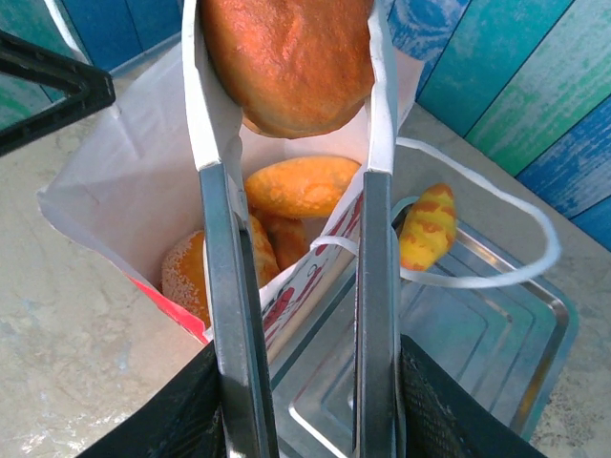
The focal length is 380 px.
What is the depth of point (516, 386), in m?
0.42
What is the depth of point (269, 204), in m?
0.36
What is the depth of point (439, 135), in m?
0.55
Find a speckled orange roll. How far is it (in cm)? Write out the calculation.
Position in the image: (302, 186)
Edges: (301, 157), (303, 216)
Apparent span = sqrt((303 - 301)**2 + (216 - 157)**2) = 59 px
Real span ~ 5.5 cm
Depth = focal length * real span / apparent span = 380 * 5.5 / 59 = 35.4 cm
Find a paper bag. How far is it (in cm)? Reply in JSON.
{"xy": [124, 197], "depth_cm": 23.9}
